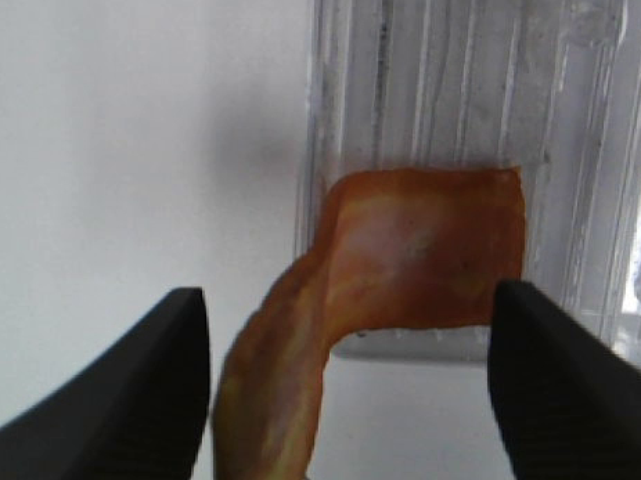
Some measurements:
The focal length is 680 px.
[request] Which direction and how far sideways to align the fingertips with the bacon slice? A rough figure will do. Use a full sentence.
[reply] The lateral offset of the bacon slice from the gripper fingertips is 0.02m right.
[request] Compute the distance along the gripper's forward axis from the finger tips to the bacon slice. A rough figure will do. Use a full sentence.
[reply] The bacon slice lies ahead of the gripper tips, along the gripper axis, by 0.05m.
